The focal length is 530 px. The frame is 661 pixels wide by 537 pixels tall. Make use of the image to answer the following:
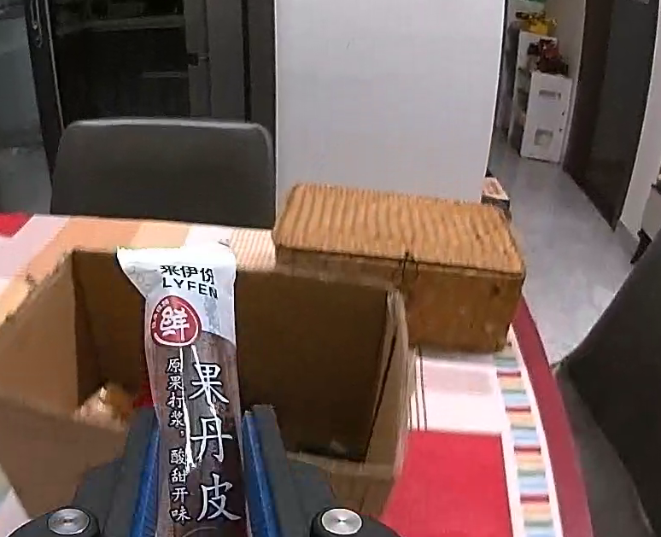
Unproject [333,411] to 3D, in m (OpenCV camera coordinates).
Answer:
(0.005, 0.108, 0.394)

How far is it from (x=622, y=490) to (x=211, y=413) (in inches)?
30.97

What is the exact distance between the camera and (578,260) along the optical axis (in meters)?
2.30

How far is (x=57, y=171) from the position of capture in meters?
0.79

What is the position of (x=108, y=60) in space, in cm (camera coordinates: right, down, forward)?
(-71.1, -71.3, 155.7)

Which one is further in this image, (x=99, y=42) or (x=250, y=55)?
(x=99, y=42)

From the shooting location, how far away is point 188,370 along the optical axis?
0.12 m

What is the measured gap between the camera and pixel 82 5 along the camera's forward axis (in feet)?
4.72

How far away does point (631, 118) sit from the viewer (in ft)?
8.24

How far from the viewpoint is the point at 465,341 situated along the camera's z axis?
522 millimetres

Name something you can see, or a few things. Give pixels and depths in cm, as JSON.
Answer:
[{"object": "dark fruit-leather bar", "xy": [200, 428], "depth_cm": 11.2}, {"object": "open cardboard box", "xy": [366, 376], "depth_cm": 37.4}]

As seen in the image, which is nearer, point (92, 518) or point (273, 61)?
point (92, 518)

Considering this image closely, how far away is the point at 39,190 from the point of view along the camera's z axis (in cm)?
169.2

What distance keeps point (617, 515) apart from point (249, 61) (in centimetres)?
129.2

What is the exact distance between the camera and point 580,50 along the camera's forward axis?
9.660ft

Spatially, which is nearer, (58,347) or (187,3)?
(58,347)

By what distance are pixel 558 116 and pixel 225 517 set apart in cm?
369.7

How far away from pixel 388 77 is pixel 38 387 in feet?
4.01
